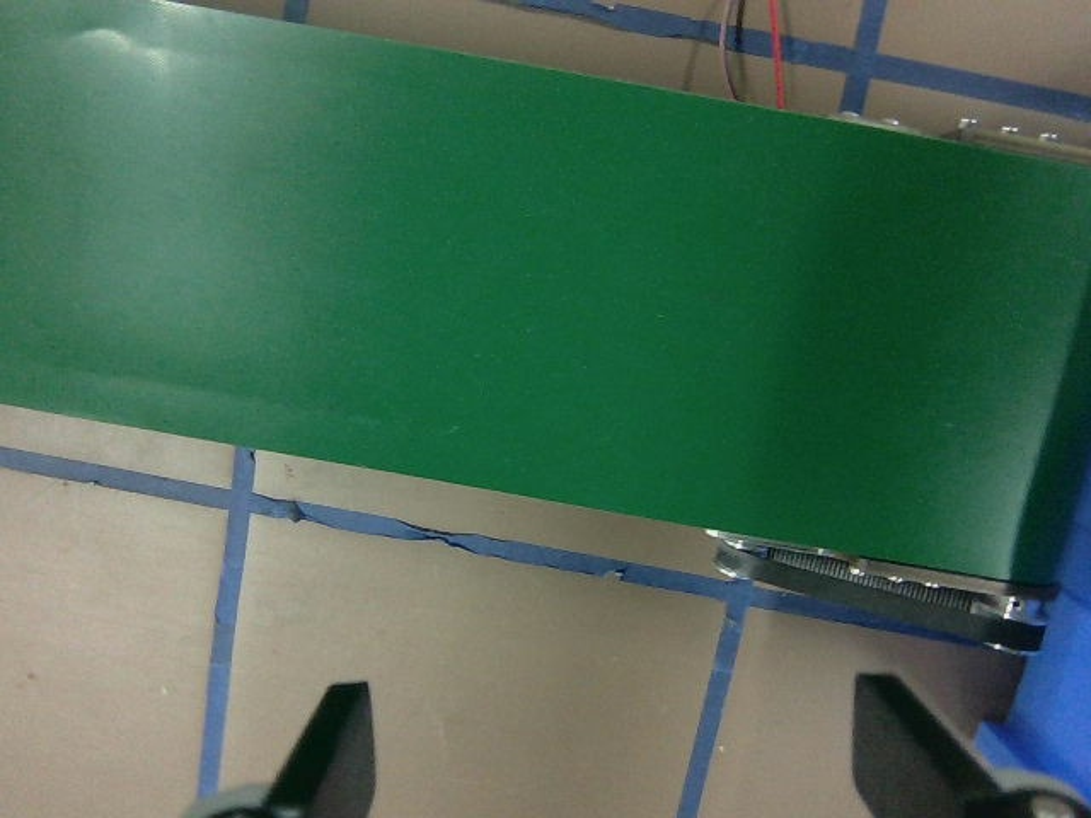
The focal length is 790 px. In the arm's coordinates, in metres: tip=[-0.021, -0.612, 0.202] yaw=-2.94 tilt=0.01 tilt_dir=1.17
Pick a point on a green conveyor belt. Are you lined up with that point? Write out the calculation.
Green conveyor belt: pixel (297, 239)
Spot straight below the gripper: (586, 525)
Offset right in the picture ≈ -0.102 m
Offset up in the picture ≈ 0.107 m
Picture right, in the arm's axes = (cos(yaw), sin(yaw)) = (cos(-2.94), sin(-2.94)) = (-0.980, -0.200)
Picture up, in the arm's axes = (-sin(yaw), cos(yaw)) = (0.200, -0.980)
Move = offset right · picture right + offset up · picture up = -0.102 · (-0.980, -0.200) + 0.107 · (0.200, -0.980) = (0.121, -0.084) m
New position = tip + move = (-0.021, -0.612) + (0.121, -0.084) = (0.100, -0.696) m
Length of the move = √(0.121² + (-0.084)²) = 0.147 m
Lined up (within 0.02 m)? 0.147 ≥ 0.02, so no
